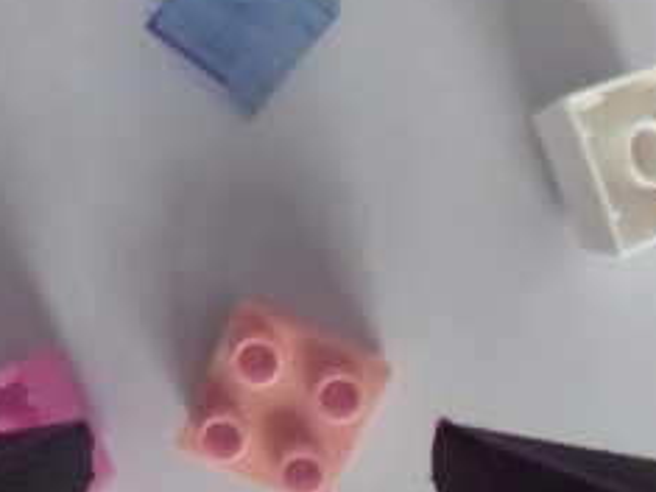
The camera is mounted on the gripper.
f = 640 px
Which half of the picture (right or left) would you mask so that the single-stud brick at (640, 155) stays visible? -> left
If you index the photo as a matrix with rows counted from the top, does the single-stud brick at (640, 155) sit in a later row than the four-stud brick at (283, 406)? -> no
Which way in the image would the four-stud brick at (283, 406) need to slide to cover the single-stud brick at (640, 155), left or right? -> right
